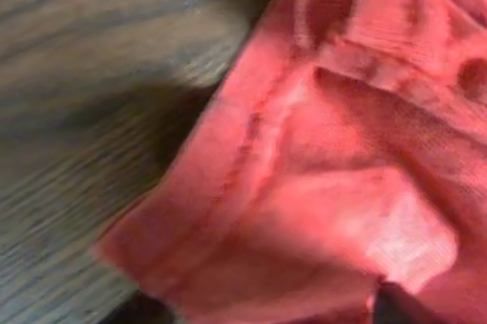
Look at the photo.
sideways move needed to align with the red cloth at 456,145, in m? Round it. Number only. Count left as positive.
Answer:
-0.04
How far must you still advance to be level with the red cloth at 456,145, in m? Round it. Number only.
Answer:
0.01
